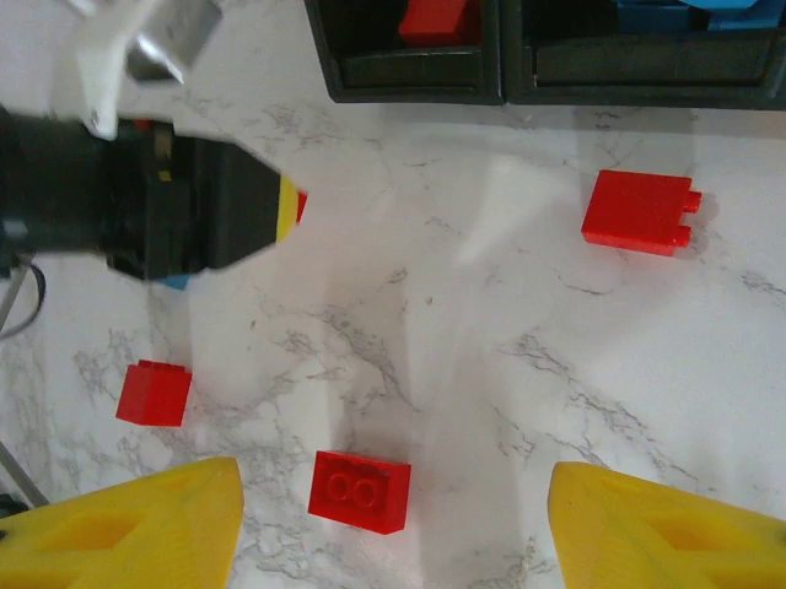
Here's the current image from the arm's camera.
Is the red lego at (359, 491) located at the right of the gripper, in this picture? (Y/N) N
How far forward must the end effector still travel before its fingertips draw even with the red lego at (359, 491)? I'd say 10.8 centimetres.
